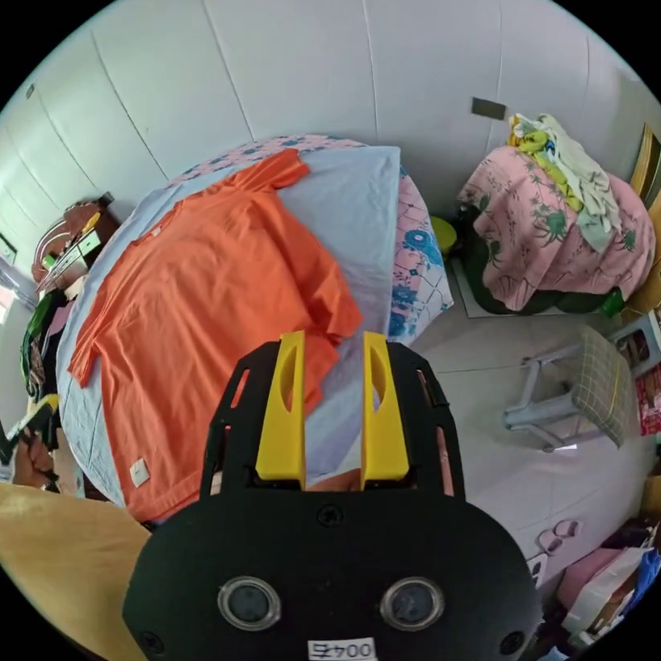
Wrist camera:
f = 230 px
point x=292, y=483/point x=317, y=263 closer to camera ... point x=292, y=483
point x=420, y=221–point x=217, y=176 distance ... 725 mm
d_depth(point x=217, y=176, point x=387, y=149) ... 126 mm
